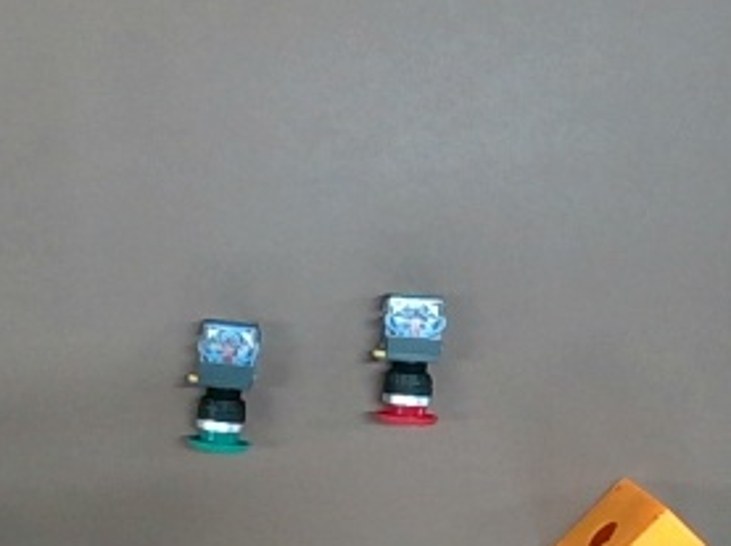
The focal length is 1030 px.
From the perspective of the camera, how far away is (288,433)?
0.631 meters

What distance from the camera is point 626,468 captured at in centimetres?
64.9

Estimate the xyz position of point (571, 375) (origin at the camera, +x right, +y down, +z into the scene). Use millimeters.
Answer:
(126, 63, 644)

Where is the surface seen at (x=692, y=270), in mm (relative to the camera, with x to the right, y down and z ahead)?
(199, -2, 646)

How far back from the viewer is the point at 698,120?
64.1 cm

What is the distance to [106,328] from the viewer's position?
618 mm

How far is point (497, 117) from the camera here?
24.88 inches

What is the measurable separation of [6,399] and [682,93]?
0.455m

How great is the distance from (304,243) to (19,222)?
17.5 cm

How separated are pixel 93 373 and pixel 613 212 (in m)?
0.334

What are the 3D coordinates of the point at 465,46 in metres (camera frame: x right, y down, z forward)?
(0.060, -0.138, 0.628)

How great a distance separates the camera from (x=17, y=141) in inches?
23.93

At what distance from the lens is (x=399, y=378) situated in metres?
0.611

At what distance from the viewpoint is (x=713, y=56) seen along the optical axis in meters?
0.640

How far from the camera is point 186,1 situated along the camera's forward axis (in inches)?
24.09

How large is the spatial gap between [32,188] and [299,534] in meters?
0.270

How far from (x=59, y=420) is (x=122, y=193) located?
14.6 centimetres

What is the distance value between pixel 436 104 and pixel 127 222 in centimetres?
20.2
